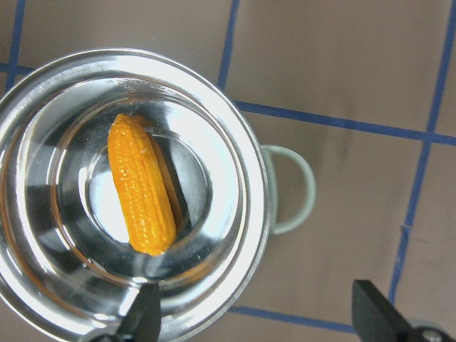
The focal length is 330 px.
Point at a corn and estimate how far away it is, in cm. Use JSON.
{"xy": [140, 186], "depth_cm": 30.1}
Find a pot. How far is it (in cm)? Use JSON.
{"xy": [250, 184], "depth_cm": 25.4}
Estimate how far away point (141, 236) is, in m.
0.30
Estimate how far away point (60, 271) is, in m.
0.29
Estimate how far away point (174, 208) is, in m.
0.34
